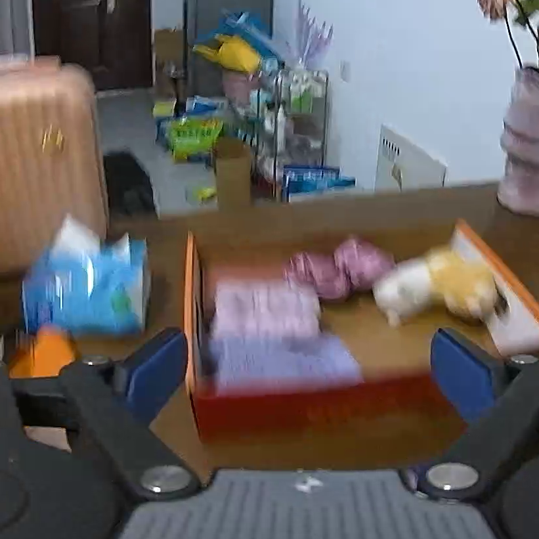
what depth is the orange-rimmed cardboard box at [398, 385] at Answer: 0.374 meters
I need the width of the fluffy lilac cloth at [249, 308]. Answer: 0.055 meters
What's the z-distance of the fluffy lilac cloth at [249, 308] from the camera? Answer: 0.457 meters
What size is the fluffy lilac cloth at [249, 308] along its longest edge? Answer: 0.100 meters
